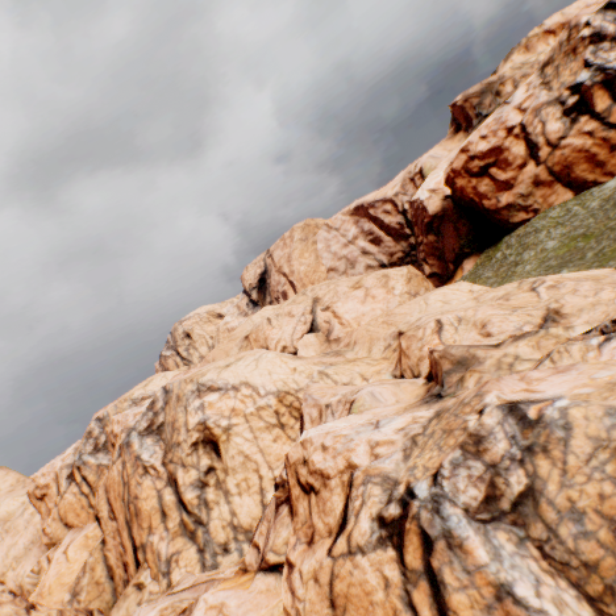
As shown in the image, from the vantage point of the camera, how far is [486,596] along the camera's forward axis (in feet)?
26.1

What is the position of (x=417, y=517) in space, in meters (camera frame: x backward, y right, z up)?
(-9.46, 2.45, -4.74)

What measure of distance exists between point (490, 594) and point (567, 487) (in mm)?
2578

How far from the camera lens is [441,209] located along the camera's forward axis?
5591 centimetres

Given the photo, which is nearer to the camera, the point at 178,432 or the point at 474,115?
the point at 178,432

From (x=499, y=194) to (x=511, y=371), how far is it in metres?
35.0

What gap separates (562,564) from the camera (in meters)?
8.25

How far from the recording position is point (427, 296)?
34991mm

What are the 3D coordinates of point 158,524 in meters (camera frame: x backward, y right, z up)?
(-26.78, -9.84, -14.24)

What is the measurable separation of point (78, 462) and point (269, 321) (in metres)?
24.4

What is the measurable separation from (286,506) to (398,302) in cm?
2892

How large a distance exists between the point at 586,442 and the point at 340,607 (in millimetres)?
7219

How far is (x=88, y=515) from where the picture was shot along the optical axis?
40098mm

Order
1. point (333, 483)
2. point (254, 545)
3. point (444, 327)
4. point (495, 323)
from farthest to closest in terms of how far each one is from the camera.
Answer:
point (444, 327)
point (495, 323)
point (254, 545)
point (333, 483)

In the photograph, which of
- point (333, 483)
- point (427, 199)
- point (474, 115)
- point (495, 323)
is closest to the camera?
point (333, 483)

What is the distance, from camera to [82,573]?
3229 centimetres

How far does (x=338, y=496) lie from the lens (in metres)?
12.6

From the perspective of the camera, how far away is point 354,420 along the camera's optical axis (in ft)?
69.3

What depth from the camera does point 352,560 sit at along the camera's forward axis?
10769 millimetres

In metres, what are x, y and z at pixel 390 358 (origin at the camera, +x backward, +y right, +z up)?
(-29.93, 5.74, -3.64)

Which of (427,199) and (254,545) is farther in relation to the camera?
(427,199)

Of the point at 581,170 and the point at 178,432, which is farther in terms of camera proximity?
the point at 581,170

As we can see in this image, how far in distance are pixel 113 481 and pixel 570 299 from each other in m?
34.3
